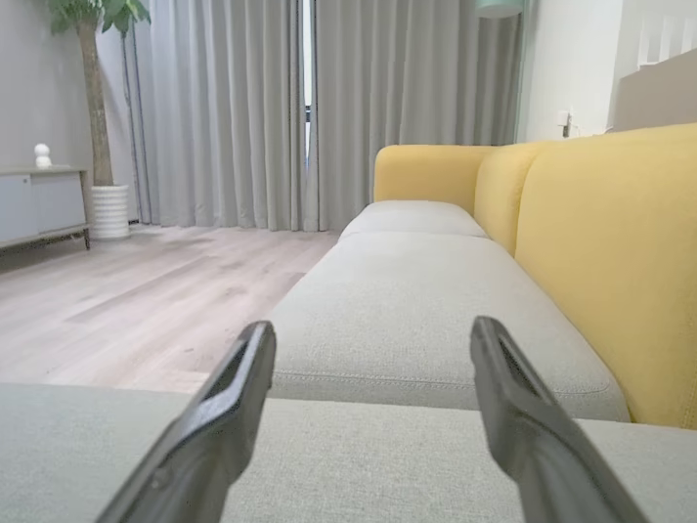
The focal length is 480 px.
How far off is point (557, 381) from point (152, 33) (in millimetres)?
3938

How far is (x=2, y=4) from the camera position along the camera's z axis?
2.687 metres

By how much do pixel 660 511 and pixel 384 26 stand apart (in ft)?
11.813

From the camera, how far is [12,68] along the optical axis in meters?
2.761

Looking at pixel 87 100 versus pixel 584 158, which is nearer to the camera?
pixel 584 158

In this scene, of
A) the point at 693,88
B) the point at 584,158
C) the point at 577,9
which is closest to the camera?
the point at 584,158

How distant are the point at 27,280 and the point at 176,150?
1.774 m

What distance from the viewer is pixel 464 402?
60.0cm

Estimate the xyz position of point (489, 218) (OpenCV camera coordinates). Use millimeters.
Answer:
(587, -178, 2011)

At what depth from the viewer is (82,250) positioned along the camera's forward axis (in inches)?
116.58

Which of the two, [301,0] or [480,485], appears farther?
[301,0]

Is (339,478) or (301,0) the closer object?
(339,478)

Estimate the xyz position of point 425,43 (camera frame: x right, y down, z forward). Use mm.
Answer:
(535, -1497, 3413)

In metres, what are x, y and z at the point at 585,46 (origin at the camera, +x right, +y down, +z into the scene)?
(0.947, -0.860, 1.947)

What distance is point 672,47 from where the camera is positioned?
5.019ft

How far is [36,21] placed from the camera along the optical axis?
2918 mm

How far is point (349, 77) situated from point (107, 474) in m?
3.516

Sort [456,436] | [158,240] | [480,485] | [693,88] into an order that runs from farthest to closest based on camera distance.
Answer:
1. [158,240]
2. [693,88]
3. [456,436]
4. [480,485]

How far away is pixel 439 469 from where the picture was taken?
14.23 inches

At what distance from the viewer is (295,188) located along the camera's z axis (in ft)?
12.250

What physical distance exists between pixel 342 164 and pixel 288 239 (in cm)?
73.7

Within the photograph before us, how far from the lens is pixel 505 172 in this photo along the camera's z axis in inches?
70.60

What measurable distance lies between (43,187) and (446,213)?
6.779ft
